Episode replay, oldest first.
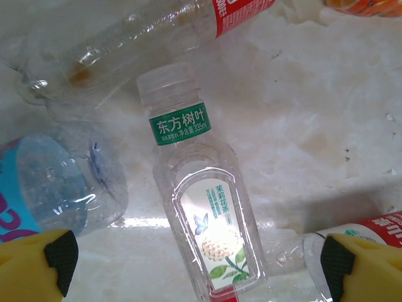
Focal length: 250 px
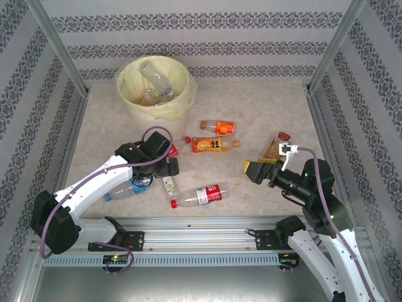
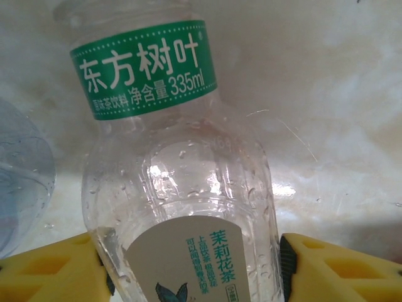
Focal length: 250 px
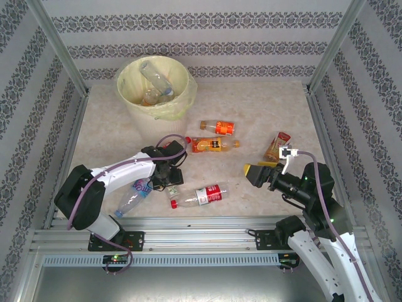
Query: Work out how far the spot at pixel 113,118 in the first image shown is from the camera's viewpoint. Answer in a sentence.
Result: The range from the camera to the spot at pixel 113,118 in the first image shown is 7.6 in.
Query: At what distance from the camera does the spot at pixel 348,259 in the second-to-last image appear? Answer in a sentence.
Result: The z-distance from the camera to the spot at pixel 348,259 in the second-to-last image is 2.8 in.
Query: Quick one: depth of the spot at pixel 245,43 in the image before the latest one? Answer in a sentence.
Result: From the look of it, the spot at pixel 245,43 in the image before the latest one is 4.0 in from the camera.
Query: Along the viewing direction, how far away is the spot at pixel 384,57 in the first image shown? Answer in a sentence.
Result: The depth of the spot at pixel 384,57 in the first image shown is 8.6 in.
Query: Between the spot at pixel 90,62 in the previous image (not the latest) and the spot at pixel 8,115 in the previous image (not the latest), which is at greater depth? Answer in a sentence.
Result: Checking the spot at pixel 90,62 in the previous image (not the latest) against the spot at pixel 8,115 in the previous image (not the latest), the farther from the camera turns out to be the spot at pixel 8,115 in the previous image (not the latest).
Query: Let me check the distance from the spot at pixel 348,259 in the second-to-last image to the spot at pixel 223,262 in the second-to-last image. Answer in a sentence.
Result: Taking depth into account, the spot at pixel 348,259 in the second-to-last image and the spot at pixel 223,262 in the second-to-last image are 1.4 in apart.
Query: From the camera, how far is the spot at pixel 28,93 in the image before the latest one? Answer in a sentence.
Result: In camera coordinates, the spot at pixel 28,93 in the image before the latest one has a depth of 4.0 in.
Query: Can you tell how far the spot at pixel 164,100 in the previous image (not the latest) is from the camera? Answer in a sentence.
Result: The spot at pixel 164,100 in the previous image (not the latest) is at a depth of 2.6 in.
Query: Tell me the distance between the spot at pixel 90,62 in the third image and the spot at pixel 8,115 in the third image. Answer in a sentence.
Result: From the spot at pixel 90,62 in the third image to the spot at pixel 8,115 in the third image it is 2.7 in.
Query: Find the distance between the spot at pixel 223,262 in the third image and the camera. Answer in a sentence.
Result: From where the picture was taken, the spot at pixel 223,262 in the third image is about 2.8 in away.
